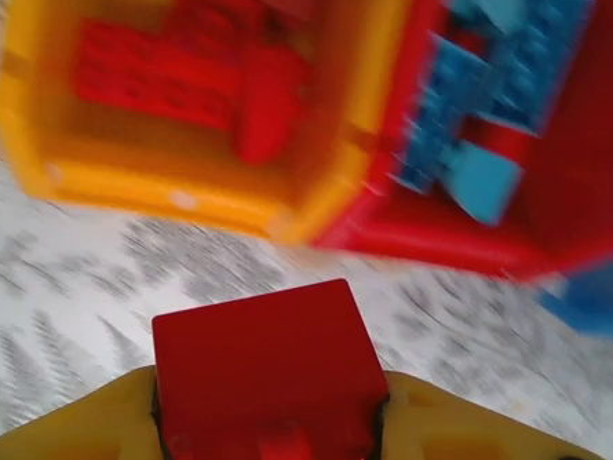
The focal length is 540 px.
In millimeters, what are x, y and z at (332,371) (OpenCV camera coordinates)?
(4, 20, 78)

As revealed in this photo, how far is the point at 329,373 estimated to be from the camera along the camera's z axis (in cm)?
7.7

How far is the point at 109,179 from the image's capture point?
0.20 m

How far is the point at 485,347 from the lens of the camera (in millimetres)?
320

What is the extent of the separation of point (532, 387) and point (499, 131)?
16.9cm

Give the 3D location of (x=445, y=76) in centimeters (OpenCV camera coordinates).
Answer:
(6.0, -6.7, 23.7)

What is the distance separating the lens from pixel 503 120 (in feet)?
0.82

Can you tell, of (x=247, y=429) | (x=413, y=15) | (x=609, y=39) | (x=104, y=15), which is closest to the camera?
(x=247, y=429)

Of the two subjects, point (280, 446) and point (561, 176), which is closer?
point (280, 446)

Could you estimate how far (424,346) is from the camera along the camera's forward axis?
1.019 feet

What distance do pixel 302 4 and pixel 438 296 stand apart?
17.3cm

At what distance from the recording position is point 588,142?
0.787ft

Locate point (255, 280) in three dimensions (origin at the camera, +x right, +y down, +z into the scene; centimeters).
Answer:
(-2.6, 2.6, 27.5)

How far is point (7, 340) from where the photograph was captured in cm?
25.5

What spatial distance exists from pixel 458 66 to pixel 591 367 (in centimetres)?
21.4

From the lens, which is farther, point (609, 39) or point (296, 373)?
point (609, 39)

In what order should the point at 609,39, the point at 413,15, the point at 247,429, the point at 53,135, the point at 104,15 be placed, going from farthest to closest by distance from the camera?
the point at 609,39, the point at 104,15, the point at 53,135, the point at 413,15, the point at 247,429

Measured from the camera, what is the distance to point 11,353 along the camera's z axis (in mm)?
257

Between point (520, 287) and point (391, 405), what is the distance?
0.26 m

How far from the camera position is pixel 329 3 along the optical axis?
0.21 meters

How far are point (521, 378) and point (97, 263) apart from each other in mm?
252

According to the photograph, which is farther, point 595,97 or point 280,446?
point 595,97
